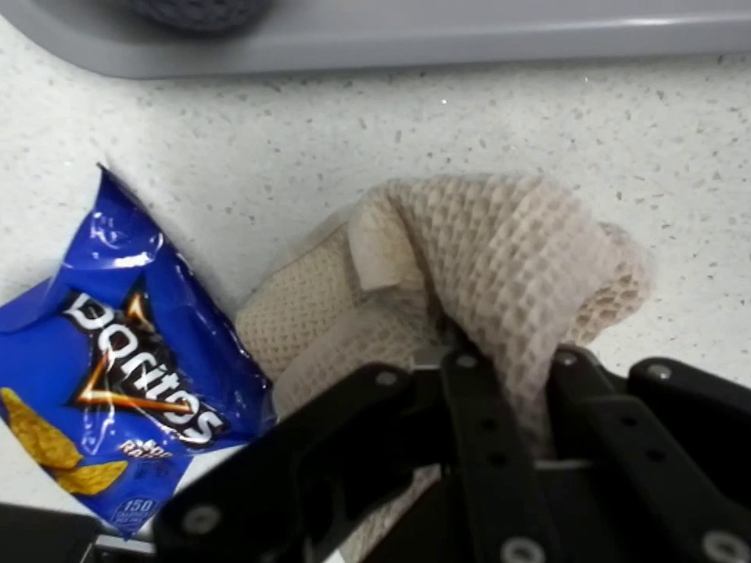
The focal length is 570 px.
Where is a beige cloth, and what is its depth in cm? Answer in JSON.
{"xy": [500, 250], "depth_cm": 13.9}
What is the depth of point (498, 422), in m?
0.097
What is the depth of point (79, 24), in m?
0.190
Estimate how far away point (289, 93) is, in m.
0.207
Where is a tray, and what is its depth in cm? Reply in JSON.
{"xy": [422, 47], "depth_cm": 17.4}
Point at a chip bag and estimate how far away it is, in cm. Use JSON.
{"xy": [124, 345], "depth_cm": 23.8}
